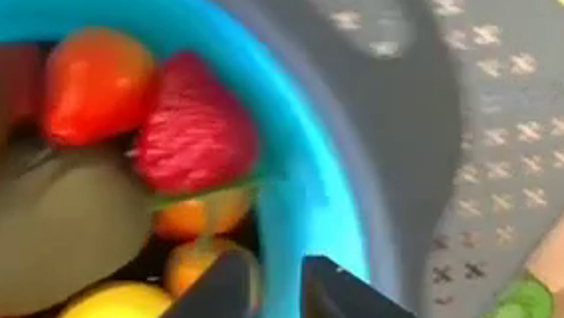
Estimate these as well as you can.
[INFO] the red strawberry @ (195, 154) span across: 3.3cm
